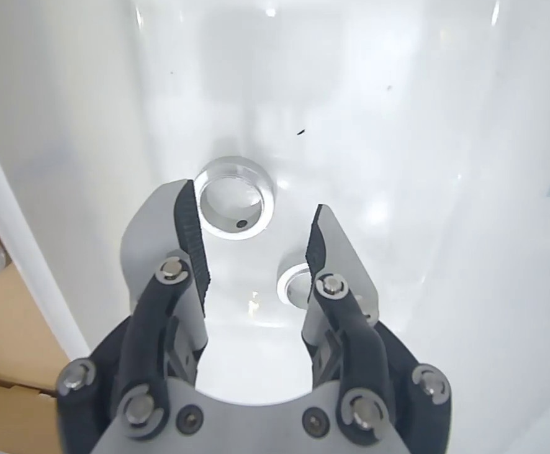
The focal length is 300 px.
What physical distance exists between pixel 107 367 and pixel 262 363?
0.21 m

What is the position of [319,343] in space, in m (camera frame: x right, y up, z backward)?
(0.013, -0.034, -0.089)

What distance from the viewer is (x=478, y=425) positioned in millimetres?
335

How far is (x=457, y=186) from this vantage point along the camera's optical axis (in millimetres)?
174

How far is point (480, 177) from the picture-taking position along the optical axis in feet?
0.56

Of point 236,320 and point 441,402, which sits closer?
point 441,402

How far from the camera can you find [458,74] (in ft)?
0.47

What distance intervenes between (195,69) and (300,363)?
24.0cm

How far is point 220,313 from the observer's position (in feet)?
0.77

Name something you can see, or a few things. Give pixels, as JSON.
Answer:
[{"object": "short silver metal ring", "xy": [235, 204]}]

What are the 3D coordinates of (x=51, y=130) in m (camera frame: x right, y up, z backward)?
(-0.123, 0.053, -0.149)

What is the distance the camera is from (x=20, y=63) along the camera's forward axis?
0.12 m

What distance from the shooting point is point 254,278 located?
0.21 metres

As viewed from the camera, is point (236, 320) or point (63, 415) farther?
point (236, 320)

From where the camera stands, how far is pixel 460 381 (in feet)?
0.92

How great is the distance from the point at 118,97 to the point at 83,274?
0.12m

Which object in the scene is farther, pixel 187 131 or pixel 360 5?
pixel 187 131

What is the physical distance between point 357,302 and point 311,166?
0.10 meters
